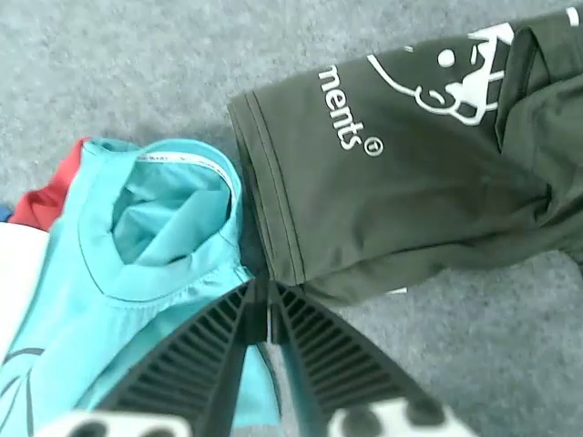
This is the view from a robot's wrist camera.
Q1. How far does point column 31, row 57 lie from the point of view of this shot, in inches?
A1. 13.6 in.

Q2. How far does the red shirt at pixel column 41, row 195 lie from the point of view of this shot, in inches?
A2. 11.8 in.

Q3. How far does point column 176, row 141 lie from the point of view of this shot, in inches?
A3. 10.4 in.

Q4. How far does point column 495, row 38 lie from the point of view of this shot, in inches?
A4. 10.8 in.

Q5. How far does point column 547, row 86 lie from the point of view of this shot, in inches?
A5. 10.4 in.

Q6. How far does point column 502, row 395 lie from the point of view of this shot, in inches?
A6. 10.3 in.

